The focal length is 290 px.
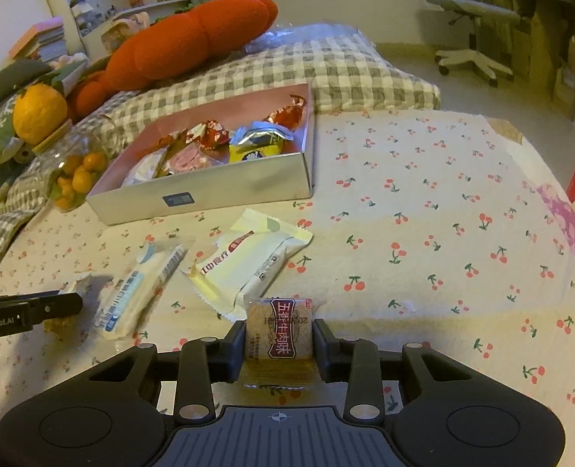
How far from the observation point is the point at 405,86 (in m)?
0.354

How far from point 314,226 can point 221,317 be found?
10.0 cm

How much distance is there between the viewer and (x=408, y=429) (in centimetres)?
4.6

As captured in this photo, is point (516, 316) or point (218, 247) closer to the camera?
point (516, 316)

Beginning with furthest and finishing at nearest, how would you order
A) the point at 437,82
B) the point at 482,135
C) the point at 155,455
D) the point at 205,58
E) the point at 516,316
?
1. the point at 437,82
2. the point at 205,58
3. the point at 482,135
4. the point at 516,316
5. the point at 155,455

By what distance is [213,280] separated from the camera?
186 millimetres

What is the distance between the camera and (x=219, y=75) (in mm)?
419

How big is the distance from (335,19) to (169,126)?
1.990 meters

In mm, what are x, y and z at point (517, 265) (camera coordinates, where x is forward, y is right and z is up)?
(164, 169, -20)

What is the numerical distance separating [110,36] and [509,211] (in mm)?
1164

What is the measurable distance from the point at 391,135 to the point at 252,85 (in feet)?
0.712

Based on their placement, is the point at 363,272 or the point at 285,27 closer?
the point at 363,272

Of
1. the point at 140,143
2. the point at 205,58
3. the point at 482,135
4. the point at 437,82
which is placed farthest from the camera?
the point at 437,82

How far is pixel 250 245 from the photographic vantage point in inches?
8.20

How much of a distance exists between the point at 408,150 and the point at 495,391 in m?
0.276

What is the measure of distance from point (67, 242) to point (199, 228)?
231 millimetres

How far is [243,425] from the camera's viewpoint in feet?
0.164

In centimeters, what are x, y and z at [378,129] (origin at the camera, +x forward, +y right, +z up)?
(32.5, 11.0, 12.7)

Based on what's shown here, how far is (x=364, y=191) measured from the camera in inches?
9.80

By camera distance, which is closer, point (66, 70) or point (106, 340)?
point (106, 340)

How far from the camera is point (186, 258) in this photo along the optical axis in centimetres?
23.4

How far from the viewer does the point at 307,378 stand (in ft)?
0.390

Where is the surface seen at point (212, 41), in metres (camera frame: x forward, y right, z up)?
(0.407, -0.123, 0.332)
